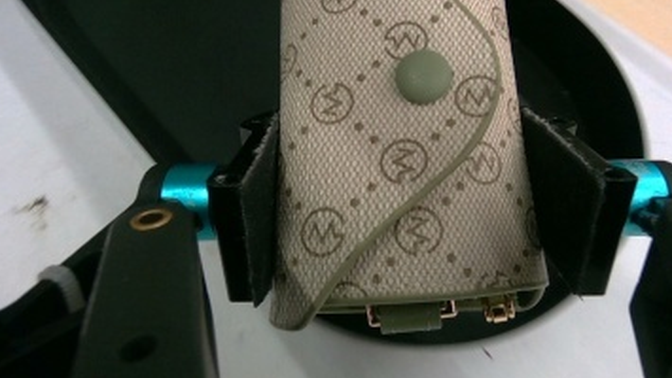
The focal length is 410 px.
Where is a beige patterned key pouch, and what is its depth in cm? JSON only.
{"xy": [407, 216], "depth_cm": 8.1}
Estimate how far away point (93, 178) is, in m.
0.149
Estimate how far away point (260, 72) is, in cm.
17.5
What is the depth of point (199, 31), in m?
0.183
